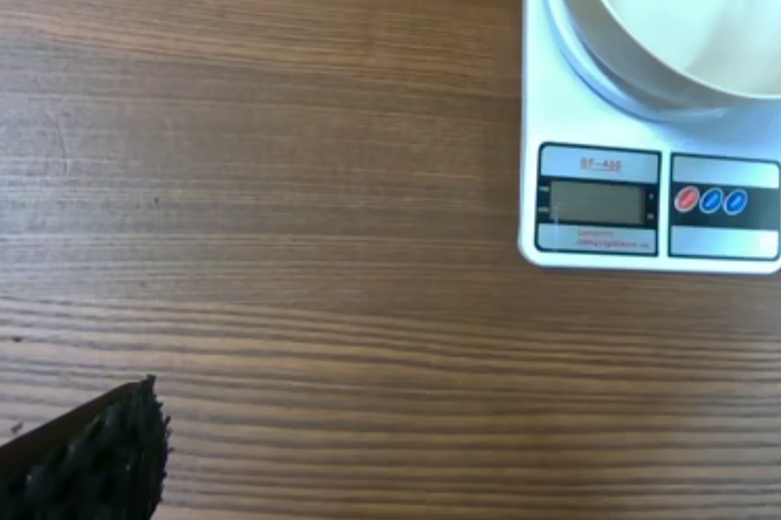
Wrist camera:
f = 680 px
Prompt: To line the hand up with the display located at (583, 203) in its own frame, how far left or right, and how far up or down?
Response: right 46 mm / down 89 mm

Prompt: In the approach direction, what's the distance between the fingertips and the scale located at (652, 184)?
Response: 249 mm

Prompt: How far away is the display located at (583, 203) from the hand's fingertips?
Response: 257 mm

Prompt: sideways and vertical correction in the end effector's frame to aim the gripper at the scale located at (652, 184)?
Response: right 83 mm / down 84 mm

